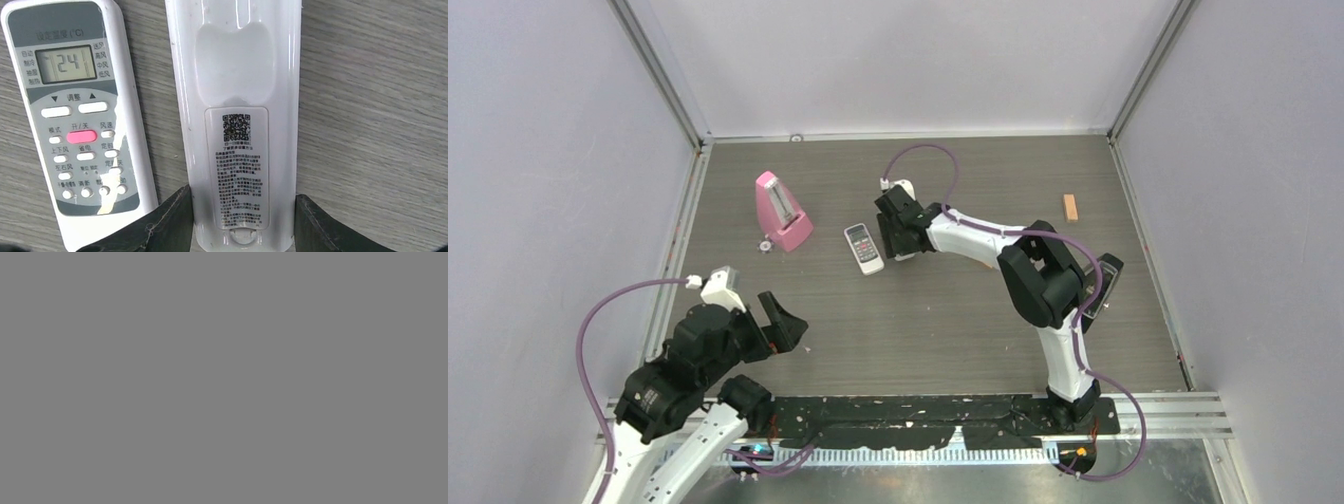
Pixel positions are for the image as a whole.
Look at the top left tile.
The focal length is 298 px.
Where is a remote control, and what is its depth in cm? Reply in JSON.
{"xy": [243, 123], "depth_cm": 12.1}
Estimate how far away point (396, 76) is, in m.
0.154
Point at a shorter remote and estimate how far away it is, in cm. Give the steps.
Pixel: (75, 116)
Edges: (32, 130), (138, 100)
Apparent size = sqrt((138 - 32)^2 + (130 - 100)^2) = 110 px
True size ≈ 5.5 cm
Distance = focal length * true size / apparent size = 298 * 5.5 / 110 = 14.9 cm
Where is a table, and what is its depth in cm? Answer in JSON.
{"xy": [424, 137], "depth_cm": 16.1}
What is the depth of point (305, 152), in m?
0.164
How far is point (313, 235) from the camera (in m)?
0.104
